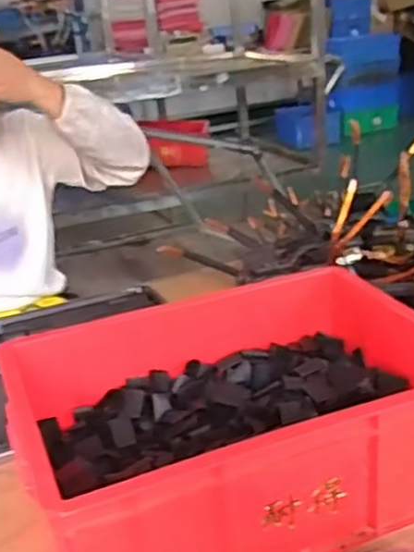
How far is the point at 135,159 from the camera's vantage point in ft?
4.14

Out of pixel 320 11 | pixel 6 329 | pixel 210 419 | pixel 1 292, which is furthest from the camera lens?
pixel 320 11

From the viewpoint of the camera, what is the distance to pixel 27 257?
131.5 cm

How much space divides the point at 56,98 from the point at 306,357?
61.5 cm

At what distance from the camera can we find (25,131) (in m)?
1.33

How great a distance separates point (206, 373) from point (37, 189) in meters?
0.67

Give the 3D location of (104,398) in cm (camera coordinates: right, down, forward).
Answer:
(-11.0, 13.3, 75.4)

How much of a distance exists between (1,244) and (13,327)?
0.22m

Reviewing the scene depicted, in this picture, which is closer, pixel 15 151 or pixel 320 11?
pixel 15 151

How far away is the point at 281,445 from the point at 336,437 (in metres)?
0.05

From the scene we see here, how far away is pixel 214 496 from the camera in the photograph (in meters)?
0.53

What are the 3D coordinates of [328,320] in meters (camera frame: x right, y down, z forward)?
(0.146, 0.054, 0.838)

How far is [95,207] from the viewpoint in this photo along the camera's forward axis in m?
2.59

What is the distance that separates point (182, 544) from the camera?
0.53 meters

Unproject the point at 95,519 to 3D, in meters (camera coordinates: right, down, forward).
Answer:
(-0.080, 0.175, 0.495)

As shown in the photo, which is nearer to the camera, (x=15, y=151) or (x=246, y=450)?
(x=246, y=450)

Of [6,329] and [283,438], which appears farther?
[6,329]

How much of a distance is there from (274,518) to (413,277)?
530 mm

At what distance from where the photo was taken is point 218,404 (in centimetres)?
74.0

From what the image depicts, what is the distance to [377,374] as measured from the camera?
74.0 centimetres

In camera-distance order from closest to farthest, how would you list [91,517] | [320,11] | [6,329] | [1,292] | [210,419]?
[91,517], [210,419], [6,329], [1,292], [320,11]

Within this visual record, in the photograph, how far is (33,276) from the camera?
1.33m

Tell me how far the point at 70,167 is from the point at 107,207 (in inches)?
51.41
